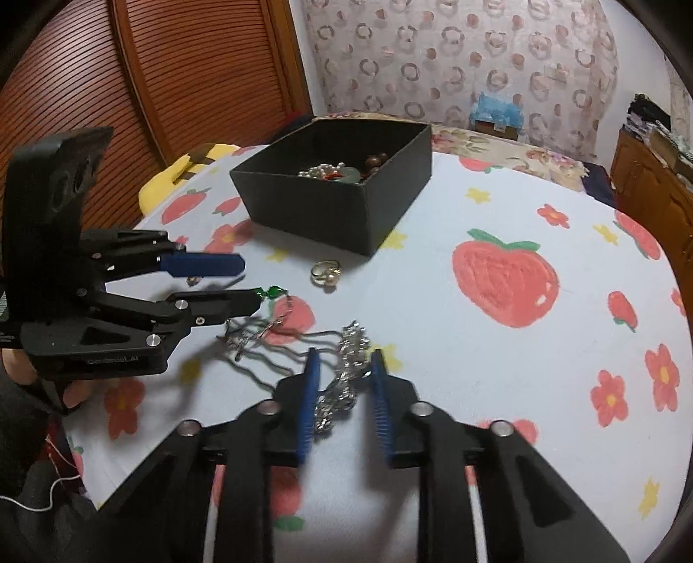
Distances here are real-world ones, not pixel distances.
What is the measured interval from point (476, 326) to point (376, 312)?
58 mm

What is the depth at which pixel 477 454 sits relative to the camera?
0.203ft

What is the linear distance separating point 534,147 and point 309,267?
1.31 metres

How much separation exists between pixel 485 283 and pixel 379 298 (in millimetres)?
69

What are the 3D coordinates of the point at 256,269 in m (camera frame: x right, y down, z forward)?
(-0.066, -0.017, 0.192)

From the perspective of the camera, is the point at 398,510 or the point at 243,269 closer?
the point at 398,510

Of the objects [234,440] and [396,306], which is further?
[396,306]

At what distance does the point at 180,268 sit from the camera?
0.502 feet

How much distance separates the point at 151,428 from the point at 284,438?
12.7 centimetres

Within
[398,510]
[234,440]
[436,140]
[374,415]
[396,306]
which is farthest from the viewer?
[436,140]

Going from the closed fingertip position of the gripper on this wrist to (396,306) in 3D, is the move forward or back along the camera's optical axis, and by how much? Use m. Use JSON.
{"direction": "forward", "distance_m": 0.023}

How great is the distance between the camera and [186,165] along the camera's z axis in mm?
575

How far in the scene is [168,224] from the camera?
0.926 feet

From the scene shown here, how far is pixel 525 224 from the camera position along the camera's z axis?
17.9cm

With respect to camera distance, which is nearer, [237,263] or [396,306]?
[396,306]

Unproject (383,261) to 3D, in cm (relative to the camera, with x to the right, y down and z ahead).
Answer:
(2.5, -2.0, 17.6)

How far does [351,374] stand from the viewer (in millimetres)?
126

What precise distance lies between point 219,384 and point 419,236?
16.6cm

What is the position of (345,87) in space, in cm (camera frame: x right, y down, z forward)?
(0.1, -166.5, 169.6)

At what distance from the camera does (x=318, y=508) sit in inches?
3.56

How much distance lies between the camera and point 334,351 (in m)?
0.14

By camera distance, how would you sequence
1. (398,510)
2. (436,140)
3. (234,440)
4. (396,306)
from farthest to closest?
(436,140) → (396,306) → (398,510) → (234,440)

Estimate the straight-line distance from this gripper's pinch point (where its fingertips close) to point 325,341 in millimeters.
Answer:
23

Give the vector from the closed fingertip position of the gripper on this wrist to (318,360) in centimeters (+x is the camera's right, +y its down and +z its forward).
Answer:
(-1.3, -0.6, -1.4)

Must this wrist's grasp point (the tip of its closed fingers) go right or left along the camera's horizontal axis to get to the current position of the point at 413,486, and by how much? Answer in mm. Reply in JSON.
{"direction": "right", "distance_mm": 29}

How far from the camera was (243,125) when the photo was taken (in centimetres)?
91.4

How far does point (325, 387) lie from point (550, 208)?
24.7 cm
